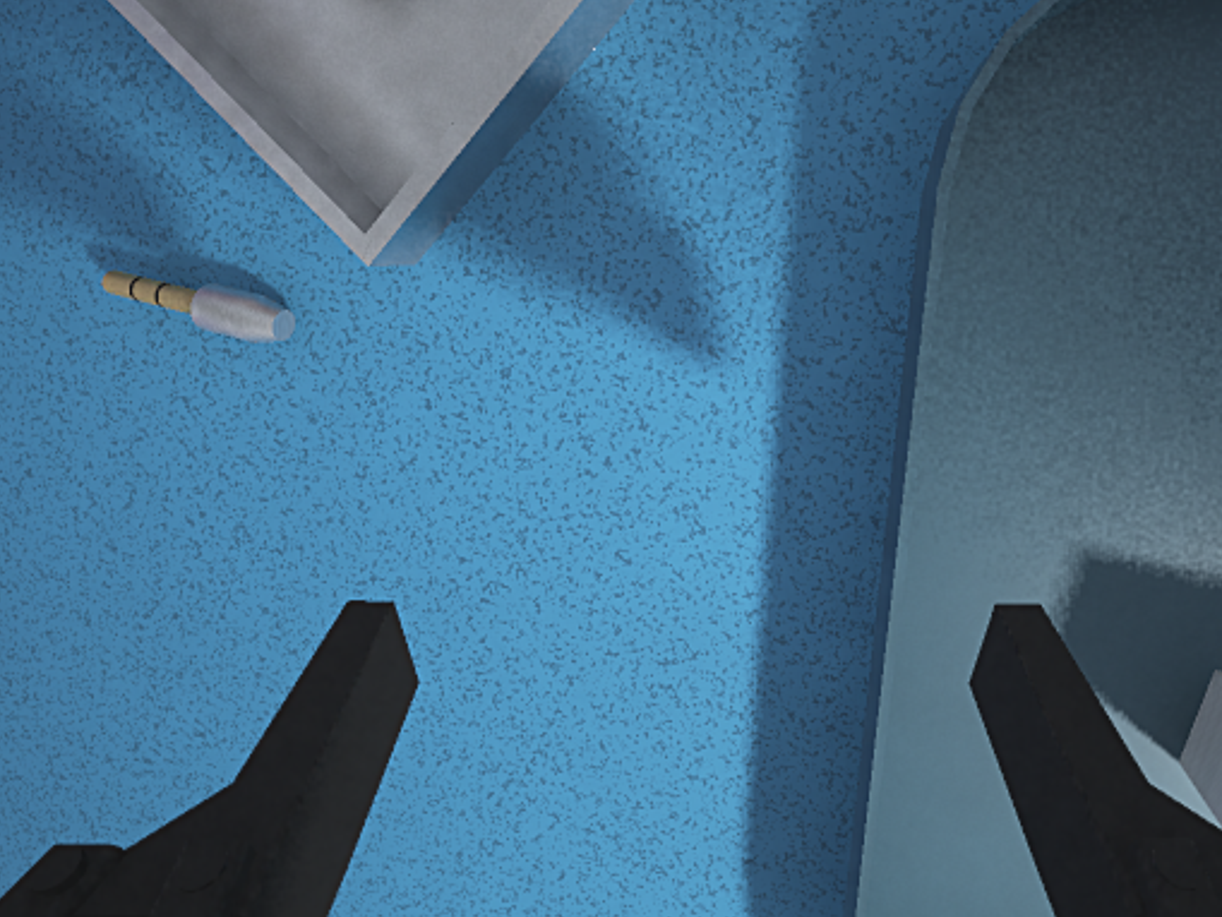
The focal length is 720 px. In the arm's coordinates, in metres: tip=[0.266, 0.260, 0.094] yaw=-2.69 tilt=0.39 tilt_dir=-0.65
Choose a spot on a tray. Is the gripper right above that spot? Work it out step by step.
Tray: pixel (1179, 387)
Spot straight below the gripper: (745, 504)
Gap right in the image ≈ 0.092 m
Gap up in the image ≈ 0.034 m
Image right, in the arm's axes = (cos(yaw), sin(yaw)) = (cos(-2.69), sin(-2.69)) = (-0.900, -0.436)
Image up, in the arm's axes = (-sin(yaw), cos(yaw)) = (0.436, -0.900)
Move = gap right * image right + gap up * image up = 0.092 * (-0.900, -0.436) + 0.034 * (0.436, -0.900) = (-0.068, -0.071) m
New position = tip + move = (0.266, 0.260) + (-0.068, -0.071) = (0.198, 0.189) m
Distance to move = sqrt((-0.068)^2 + (-0.071)^2) = 0.098 m
Lined up (within 0.02 m)? 0.098 >= 0.02, so no
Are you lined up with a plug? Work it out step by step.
Plug: pixel (210, 306)
Spot straight below the gripper: (745, 504)
Gap right in the image ≈ -0.134 m
Gap up in the image ≈ 0.046 m
Image right, in the arm's axes = (cos(yaw), sin(yaw)) = (cos(-2.69), sin(-2.69)) = (-0.900, -0.436)
Image up, in the arm's axes = (-sin(yaw), cos(yaw)) = (0.436, -0.900)
Move = gap right * image right + gap up * image up = -0.134 * (-0.900, -0.436) + 0.046 * (0.436, -0.900) = (0.141, 0.017) m
New position = tip + move = (0.266, 0.260) + (0.141, 0.017) = (0.407, 0.277) m
Distance to move = sqrt(0.141^2 + 0.017^2) = 0.142 m
Lined up (within 0.02 m)? 0.142 >= 0.02, so no
